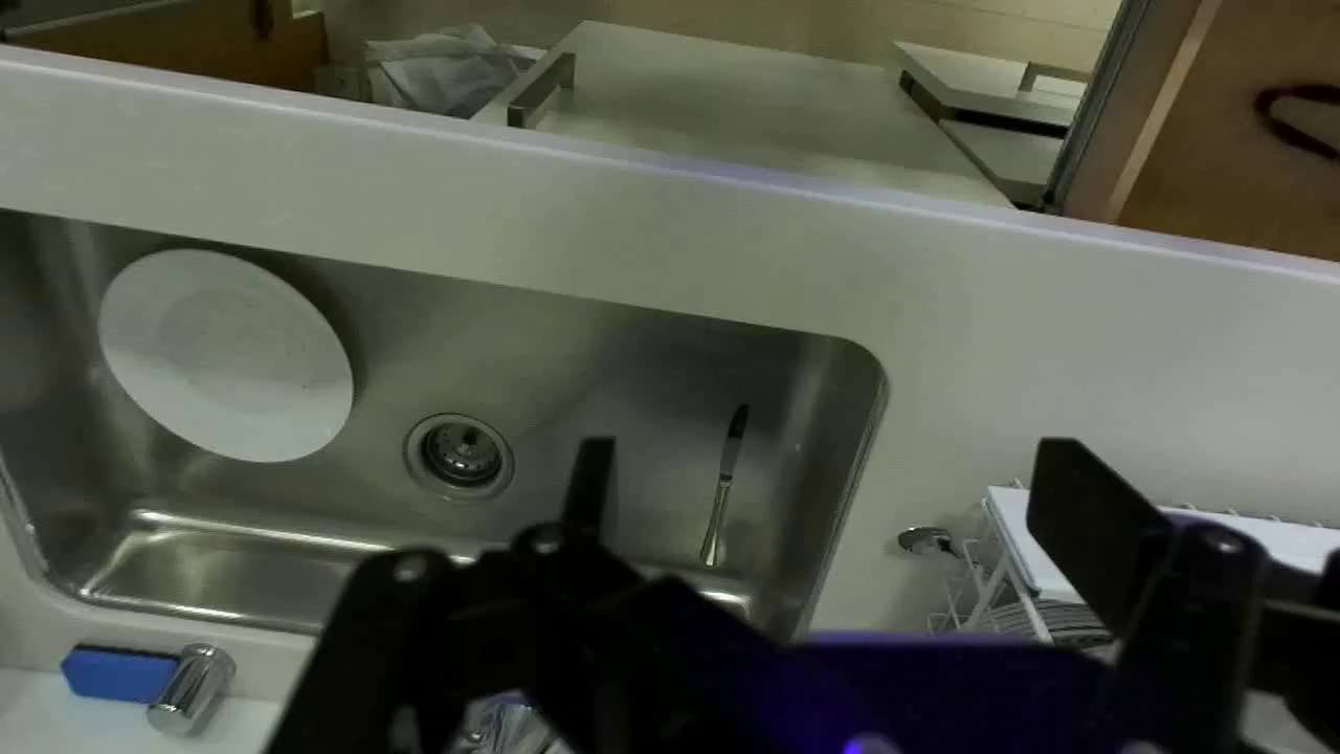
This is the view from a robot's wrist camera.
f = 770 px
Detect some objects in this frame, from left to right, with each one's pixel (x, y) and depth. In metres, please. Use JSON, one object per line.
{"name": "blue sponge", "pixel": [88, 670], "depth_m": 0.751}
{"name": "chrome faucet", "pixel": [188, 703], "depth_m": 0.729}
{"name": "white plate", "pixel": [227, 356], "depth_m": 0.732}
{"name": "metal sink drain", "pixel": [452, 457], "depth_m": 0.814}
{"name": "white drawer", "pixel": [617, 85], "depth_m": 1.113}
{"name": "chrome faucet", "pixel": [712, 552], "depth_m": 0.859}
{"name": "stainless steel sink", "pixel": [740, 447], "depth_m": 0.781}
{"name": "white dish rack", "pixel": [1004, 582], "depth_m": 0.592}

